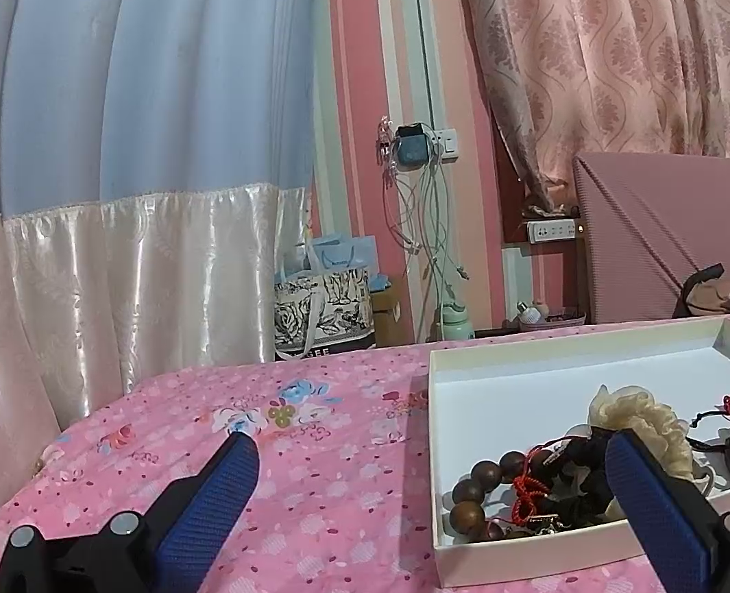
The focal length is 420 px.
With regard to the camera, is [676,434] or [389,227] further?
[389,227]

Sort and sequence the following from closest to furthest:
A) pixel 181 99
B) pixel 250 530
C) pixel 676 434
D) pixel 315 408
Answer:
pixel 676 434 → pixel 250 530 → pixel 315 408 → pixel 181 99

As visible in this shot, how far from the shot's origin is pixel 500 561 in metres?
0.157

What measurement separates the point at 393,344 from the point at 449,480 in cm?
81.6

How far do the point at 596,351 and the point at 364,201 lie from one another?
0.957 m

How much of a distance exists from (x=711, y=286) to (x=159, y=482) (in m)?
1.350

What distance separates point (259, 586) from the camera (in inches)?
7.09

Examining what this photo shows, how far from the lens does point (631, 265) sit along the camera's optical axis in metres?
1.019

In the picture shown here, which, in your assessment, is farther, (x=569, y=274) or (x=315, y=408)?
(x=569, y=274)

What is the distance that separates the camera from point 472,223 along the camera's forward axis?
1194 millimetres

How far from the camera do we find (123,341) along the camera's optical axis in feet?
1.693

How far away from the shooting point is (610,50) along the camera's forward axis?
3.201 ft

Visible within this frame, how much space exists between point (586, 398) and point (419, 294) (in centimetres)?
95.4

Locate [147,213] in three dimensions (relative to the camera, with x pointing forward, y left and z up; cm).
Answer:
(51.3, 29.7, 11.3)

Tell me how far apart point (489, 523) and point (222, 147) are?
0.669 m

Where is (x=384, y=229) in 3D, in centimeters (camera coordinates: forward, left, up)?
(123.8, -5.6, 19.8)

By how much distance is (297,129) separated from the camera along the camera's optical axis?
1151 mm

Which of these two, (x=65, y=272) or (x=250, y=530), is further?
(x=65, y=272)

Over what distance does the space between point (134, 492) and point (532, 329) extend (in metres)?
1.098

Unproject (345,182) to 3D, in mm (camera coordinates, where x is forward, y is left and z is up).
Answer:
(1223, 62, 337)

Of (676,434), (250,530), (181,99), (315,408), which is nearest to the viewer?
(676,434)

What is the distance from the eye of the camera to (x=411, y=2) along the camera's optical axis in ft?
3.493

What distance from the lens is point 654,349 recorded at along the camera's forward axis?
1.143 ft
